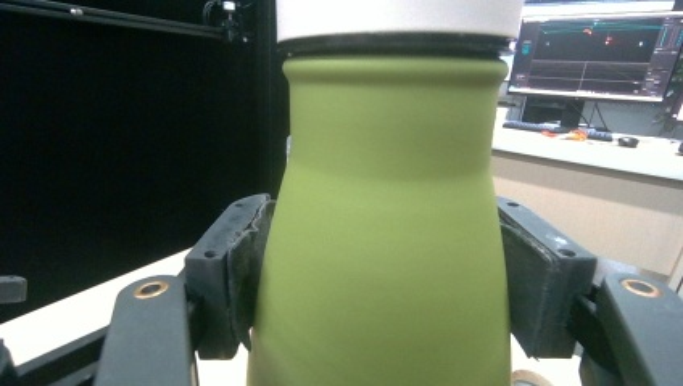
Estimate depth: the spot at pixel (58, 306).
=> 0.464 m.
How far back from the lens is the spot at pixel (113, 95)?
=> 1.147 m.
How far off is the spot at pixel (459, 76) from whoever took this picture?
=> 0.058 m.
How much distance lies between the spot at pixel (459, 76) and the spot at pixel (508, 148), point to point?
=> 1.501 m.
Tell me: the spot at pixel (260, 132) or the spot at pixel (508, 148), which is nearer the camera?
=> The spot at pixel (508, 148).
